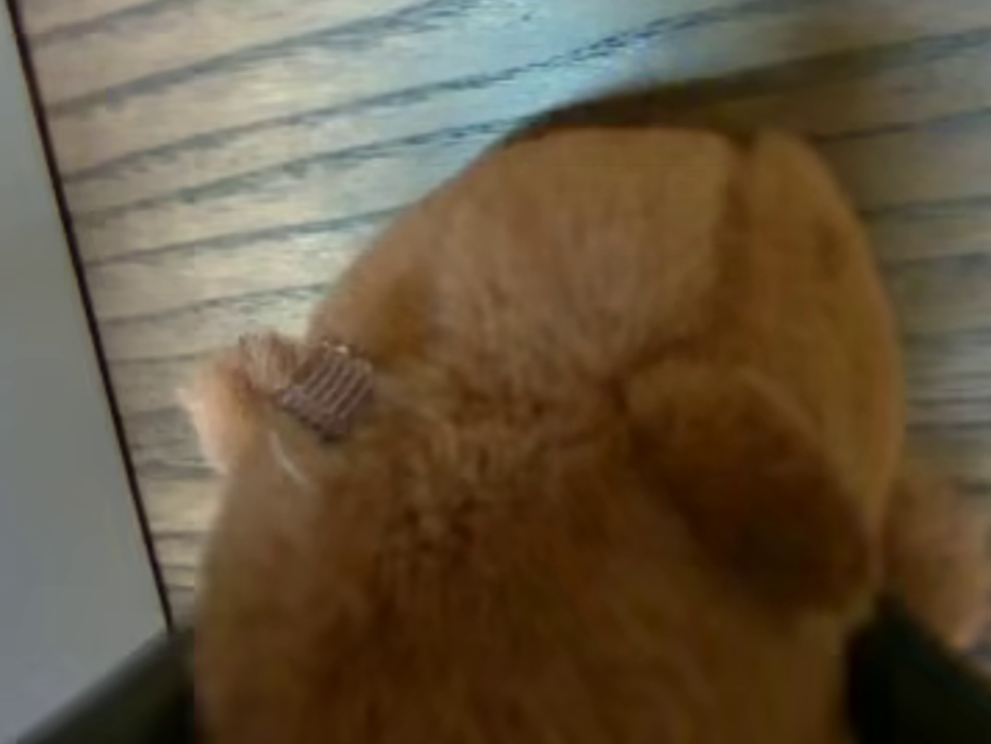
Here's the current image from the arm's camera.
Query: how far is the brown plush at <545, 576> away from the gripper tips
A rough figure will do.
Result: 3 centimeters
